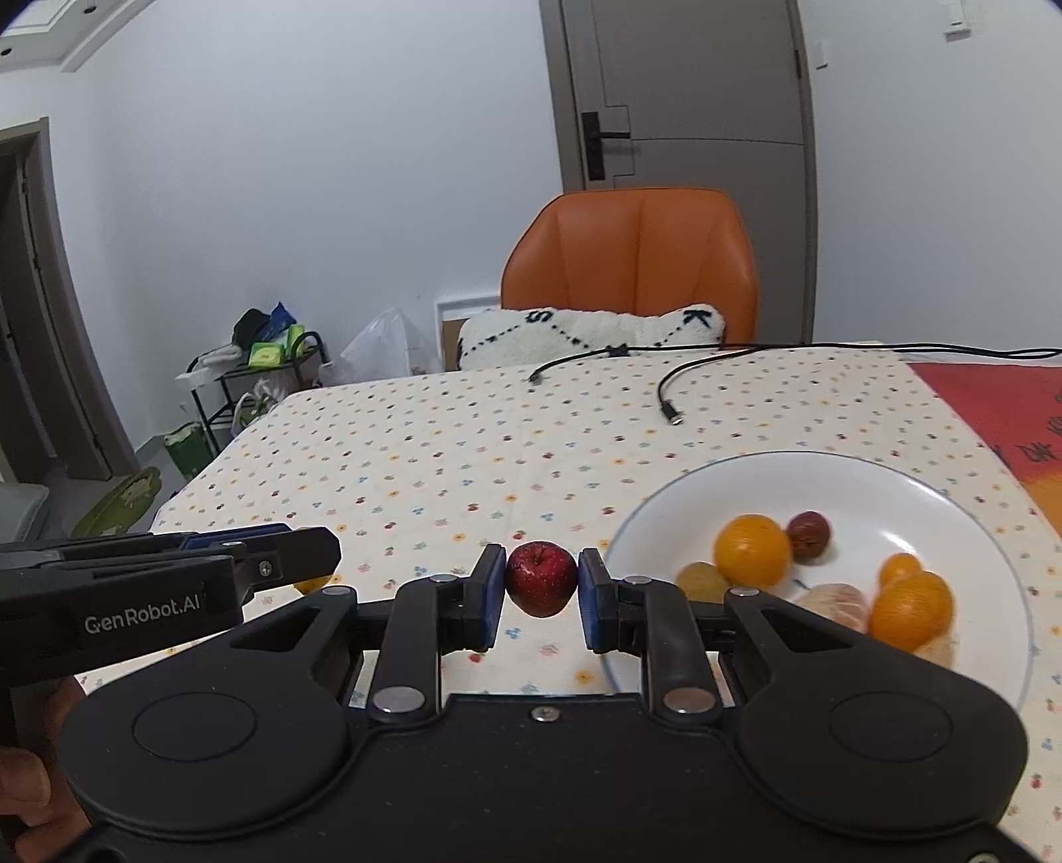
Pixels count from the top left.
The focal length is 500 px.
how far away is the white fuzzy cushion at (503,336) from the small red apple at (539,573)
1: 0.767 metres
2: 1.505 metres
Answer: 1
Jaw opening for the small red apple at (539,573)?
Answer: 0.020 metres
The small red apple at (539,573) or the white bowl at (879,510): which one is farther away from the camera?
1: the small red apple
2: the white bowl
Answer: 2
What is the depth value of the white fuzzy cushion at (503,336)?
1: 0.858 metres
2: 0.505 metres
3: 1.459 metres
4: 2.481 metres
Answer: 1
